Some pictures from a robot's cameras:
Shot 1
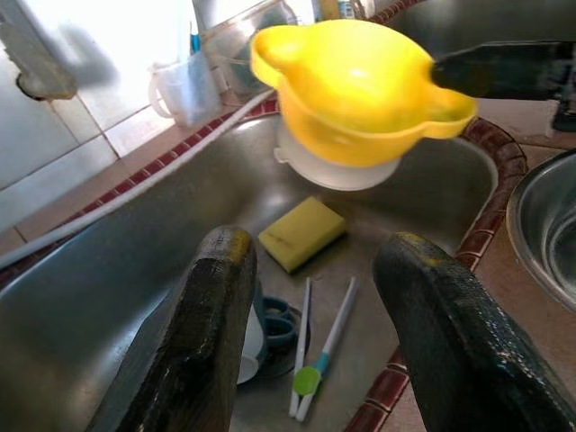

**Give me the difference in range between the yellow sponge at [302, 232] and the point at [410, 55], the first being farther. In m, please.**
0.216 meters

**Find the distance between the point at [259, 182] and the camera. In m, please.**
0.500 meters

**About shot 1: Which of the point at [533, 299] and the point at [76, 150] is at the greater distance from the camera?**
the point at [76, 150]

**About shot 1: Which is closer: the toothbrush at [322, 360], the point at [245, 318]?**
the point at [245, 318]

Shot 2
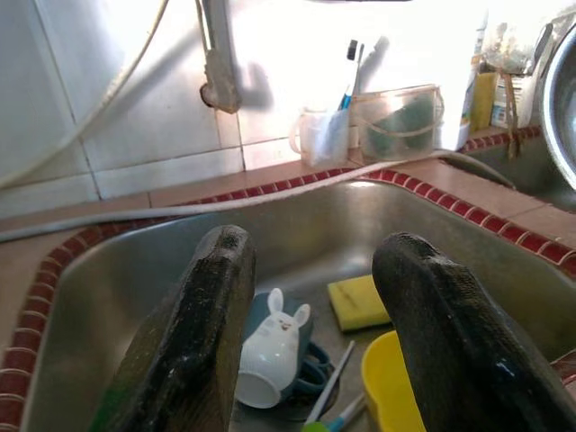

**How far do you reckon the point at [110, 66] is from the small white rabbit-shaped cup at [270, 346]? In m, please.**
0.354 meters

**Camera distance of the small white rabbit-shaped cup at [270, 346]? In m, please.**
0.354 meters

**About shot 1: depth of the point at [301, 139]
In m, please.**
0.216 meters

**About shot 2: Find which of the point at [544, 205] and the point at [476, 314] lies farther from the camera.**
the point at [544, 205]

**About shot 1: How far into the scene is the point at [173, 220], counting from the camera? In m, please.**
0.428 meters

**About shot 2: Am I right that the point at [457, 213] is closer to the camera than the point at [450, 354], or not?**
no

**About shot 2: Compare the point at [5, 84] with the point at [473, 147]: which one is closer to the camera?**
the point at [5, 84]

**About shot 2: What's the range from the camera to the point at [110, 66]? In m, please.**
0.408 meters

